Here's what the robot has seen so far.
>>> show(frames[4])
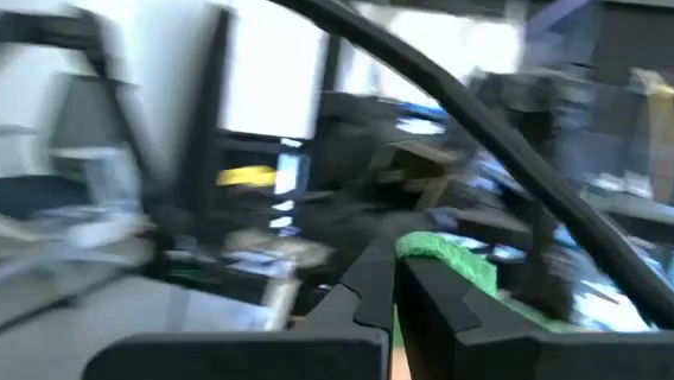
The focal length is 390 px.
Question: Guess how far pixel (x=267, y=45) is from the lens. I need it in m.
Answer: 2.38 m.

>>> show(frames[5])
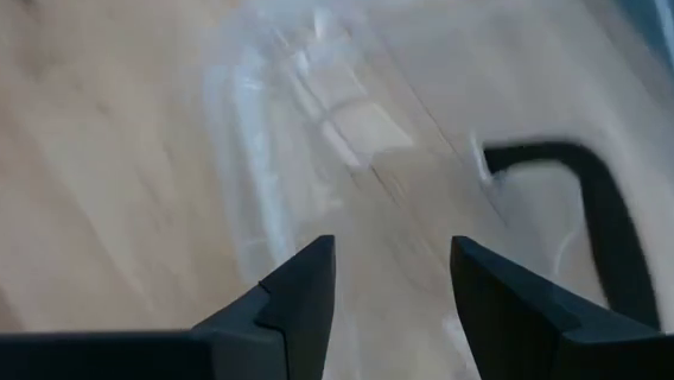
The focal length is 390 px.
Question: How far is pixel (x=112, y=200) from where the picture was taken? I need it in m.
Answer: 0.16 m.

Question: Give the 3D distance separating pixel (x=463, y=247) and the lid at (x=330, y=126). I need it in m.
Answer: 0.08 m.

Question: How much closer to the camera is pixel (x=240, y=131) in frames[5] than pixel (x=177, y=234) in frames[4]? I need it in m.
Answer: 0.50 m.

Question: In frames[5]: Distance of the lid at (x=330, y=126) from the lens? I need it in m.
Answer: 0.15 m.

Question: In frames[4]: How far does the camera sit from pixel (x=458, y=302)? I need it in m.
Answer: 0.07 m.

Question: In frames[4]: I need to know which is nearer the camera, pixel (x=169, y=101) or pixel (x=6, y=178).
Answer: Pixel (x=6, y=178).

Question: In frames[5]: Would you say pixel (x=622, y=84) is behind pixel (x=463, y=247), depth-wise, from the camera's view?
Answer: Yes.

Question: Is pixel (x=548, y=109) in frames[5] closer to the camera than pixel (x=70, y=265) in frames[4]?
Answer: Yes.

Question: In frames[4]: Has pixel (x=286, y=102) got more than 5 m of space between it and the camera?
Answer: No.

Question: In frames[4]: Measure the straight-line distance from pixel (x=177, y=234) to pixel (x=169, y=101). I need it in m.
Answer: 1.97 m.

